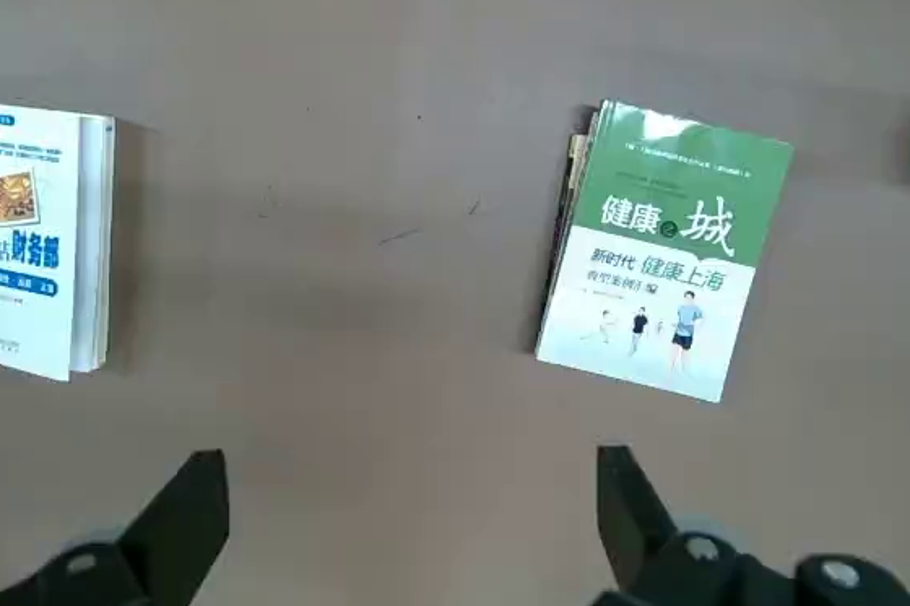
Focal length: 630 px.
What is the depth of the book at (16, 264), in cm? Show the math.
Actual size ≈ 23.6 cm
Endpoints: (12, 367), (23, 108)
Apparent size = sqrt((23 - 12)^2 + (367 - 108)^2) = 259 px
Distance = focal length * actual size / apparent size = 630 * 23.6 / 259 = 57.4 cm
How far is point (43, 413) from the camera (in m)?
0.616
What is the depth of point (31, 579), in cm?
9.2
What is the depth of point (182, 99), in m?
0.580
